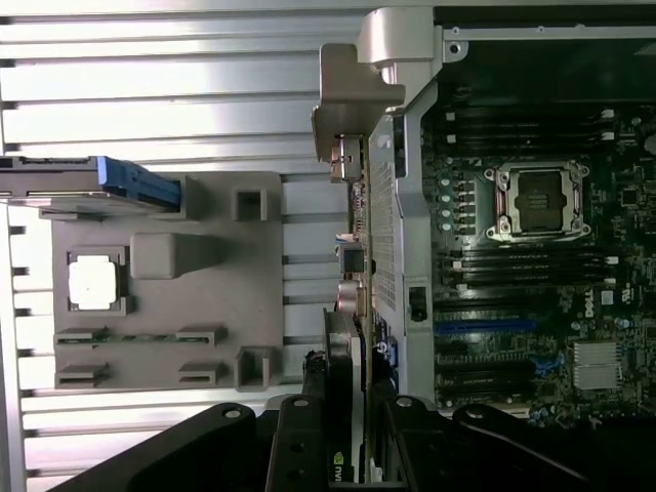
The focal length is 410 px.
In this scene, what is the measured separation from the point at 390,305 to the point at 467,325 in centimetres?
14.4

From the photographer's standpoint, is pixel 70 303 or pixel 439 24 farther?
pixel 70 303

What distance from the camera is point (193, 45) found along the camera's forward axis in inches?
15.26

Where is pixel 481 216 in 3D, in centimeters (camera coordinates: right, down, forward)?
(14.6, -3.2, 38.1)

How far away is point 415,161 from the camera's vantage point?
243 millimetres

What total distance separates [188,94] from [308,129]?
12.1 centimetres

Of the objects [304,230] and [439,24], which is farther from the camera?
[304,230]

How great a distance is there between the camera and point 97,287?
1.210 ft

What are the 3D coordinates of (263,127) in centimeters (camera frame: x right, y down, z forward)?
(-6.1, -12.0, 39.2)

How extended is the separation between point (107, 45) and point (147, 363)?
12.21 inches

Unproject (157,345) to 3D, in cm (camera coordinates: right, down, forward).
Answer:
(-16.3, 9.1, 38.5)

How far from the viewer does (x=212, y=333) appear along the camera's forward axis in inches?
14.40

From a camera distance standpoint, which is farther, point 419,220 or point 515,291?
point 515,291

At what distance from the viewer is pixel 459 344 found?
0.384 metres

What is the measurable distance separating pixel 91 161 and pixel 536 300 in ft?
1.263

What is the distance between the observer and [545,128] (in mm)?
379

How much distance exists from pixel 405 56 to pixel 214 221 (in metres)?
0.236

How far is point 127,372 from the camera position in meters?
0.386

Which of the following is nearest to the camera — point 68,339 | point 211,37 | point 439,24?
point 439,24

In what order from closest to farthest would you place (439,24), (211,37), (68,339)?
(439,24) < (68,339) < (211,37)

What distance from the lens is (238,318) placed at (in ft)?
1.282

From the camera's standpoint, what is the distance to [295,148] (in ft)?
1.290

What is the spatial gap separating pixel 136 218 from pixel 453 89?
0.309 metres
